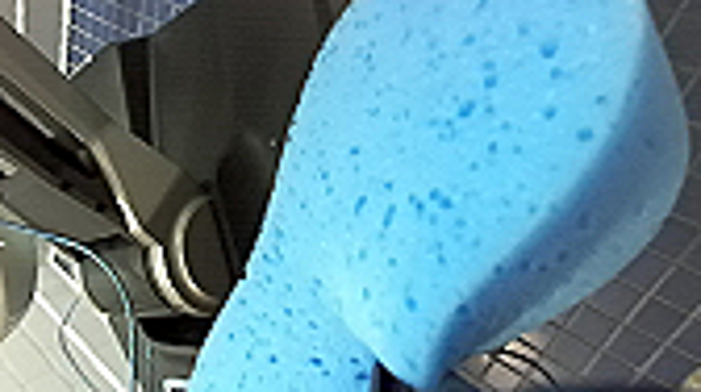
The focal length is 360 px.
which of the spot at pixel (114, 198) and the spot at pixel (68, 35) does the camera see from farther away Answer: The spot at pixel (68, 35).
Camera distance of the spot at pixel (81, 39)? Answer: 102.9 cm.
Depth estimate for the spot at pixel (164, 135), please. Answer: 48.4 cm.
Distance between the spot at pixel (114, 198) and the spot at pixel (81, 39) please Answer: 100.4 cm.
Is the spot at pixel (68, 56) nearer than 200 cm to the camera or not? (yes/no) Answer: Yes.
